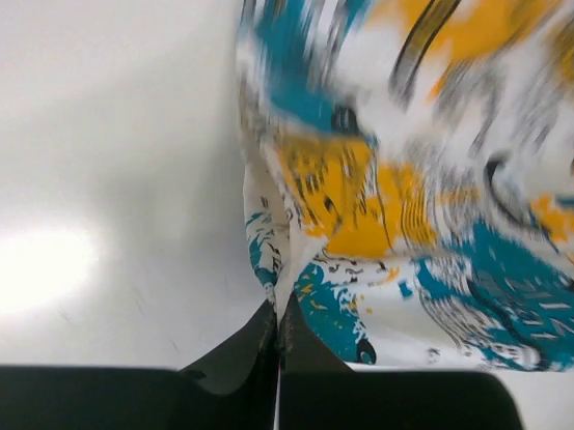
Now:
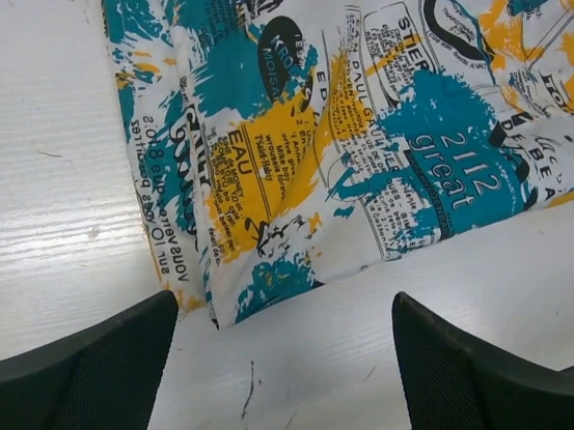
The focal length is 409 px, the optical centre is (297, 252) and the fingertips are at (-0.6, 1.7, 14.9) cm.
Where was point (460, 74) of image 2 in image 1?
[517, 239]
